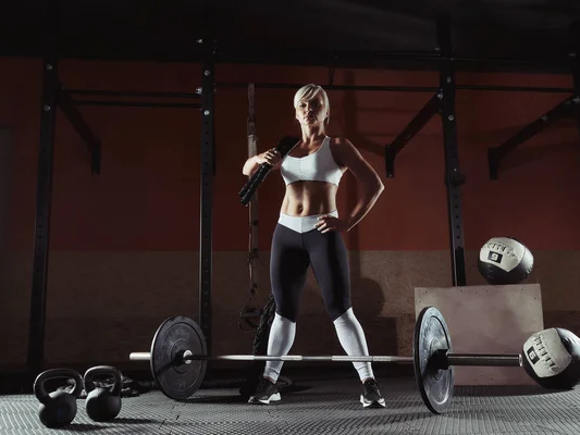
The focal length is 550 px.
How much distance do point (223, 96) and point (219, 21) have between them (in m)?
0.77

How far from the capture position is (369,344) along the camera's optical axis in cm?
421

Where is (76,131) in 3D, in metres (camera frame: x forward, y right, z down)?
(4.11, -1.58, -0.64)

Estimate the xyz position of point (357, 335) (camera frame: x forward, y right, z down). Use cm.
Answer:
(238, 29, 51)

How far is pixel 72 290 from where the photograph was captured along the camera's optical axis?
416cm

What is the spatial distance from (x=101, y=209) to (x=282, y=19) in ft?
6.45

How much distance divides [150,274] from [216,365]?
0.85 metres

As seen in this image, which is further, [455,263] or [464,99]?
[464,99]

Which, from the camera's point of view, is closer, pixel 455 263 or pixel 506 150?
pixel 455 263

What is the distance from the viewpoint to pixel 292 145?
8.41ft

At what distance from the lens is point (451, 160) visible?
11.1 ft

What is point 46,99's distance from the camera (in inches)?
131

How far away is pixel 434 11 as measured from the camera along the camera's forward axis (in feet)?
12.1

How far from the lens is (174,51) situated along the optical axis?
4305 mm

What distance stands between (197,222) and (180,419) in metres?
2.30

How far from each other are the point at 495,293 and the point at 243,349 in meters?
1.93

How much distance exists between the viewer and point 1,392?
9.59ft

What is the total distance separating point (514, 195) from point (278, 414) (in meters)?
3.14

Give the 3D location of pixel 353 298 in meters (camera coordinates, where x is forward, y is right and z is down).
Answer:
(4.27, 0.49, 0.63)

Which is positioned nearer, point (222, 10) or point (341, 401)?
point (341, 401)

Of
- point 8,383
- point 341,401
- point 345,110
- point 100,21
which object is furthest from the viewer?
point 345,110

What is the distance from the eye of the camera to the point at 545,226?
4.48 m

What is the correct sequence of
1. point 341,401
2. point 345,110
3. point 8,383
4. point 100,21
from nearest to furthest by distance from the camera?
point 341,401 → point 8,383 → point 100,21 → point 345,110
